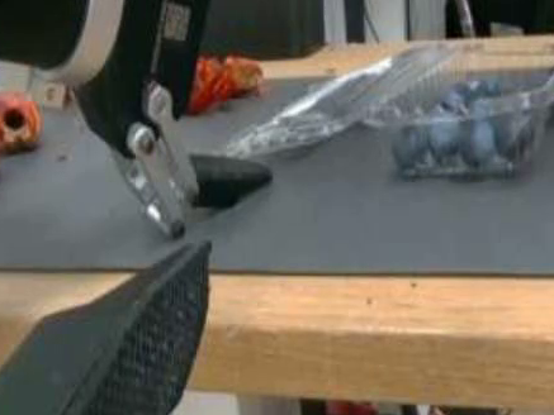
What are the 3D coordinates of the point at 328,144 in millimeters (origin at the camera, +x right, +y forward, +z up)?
(35, 400, 30)

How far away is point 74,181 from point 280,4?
16.60 inches

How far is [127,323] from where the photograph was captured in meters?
0.097

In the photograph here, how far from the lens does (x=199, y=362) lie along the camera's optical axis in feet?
0.764

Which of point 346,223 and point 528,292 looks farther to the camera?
point 346,223

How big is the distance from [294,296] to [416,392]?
0.055 m

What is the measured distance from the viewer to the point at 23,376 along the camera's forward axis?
3.57 inches

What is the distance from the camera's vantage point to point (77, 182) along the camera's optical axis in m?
0.402

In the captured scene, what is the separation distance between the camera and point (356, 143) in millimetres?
392

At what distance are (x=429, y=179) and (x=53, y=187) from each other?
22.6cm

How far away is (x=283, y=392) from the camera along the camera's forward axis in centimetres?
22.2

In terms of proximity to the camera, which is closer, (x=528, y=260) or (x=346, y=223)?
(x=528, y=260)

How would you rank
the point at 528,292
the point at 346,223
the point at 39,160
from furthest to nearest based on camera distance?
the point at 39,160, the point at 346,223, the point at 528,292

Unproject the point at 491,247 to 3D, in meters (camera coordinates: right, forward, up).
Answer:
(0.087, 0.237, -0.012)

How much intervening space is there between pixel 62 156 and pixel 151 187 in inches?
7.81

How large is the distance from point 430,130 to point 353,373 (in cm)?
13.7

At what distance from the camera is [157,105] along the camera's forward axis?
0.919 ft

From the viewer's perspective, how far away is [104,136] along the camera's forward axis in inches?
11.00

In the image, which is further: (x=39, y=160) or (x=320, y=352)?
(x=39, y=160)

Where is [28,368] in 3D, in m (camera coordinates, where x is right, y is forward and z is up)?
(-0.033, 0.092, -0.017)

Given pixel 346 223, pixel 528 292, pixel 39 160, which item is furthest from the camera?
pixel 39 160

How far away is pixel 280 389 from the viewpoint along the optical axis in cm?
22.1
